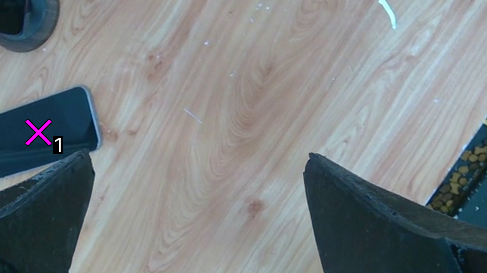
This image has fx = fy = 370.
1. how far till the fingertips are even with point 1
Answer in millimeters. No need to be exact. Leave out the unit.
154
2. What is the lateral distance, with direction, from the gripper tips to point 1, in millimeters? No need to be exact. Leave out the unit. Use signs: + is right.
-175
